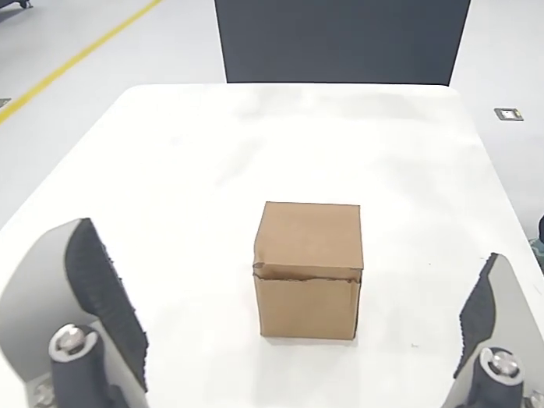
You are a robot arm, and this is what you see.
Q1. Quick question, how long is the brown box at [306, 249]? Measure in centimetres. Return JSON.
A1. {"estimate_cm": 10.9}

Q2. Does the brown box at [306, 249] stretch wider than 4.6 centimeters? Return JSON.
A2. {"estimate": true}

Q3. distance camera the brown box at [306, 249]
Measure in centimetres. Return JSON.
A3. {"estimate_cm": 26.5}

